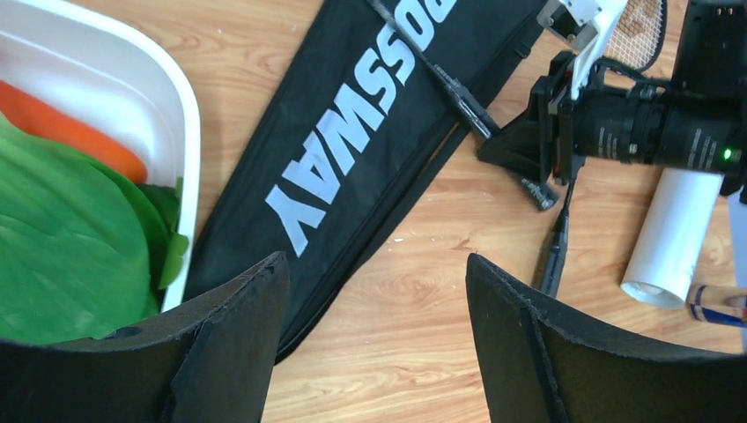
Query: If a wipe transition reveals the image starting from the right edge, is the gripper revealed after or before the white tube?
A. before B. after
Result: B
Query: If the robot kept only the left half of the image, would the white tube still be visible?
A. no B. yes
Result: A
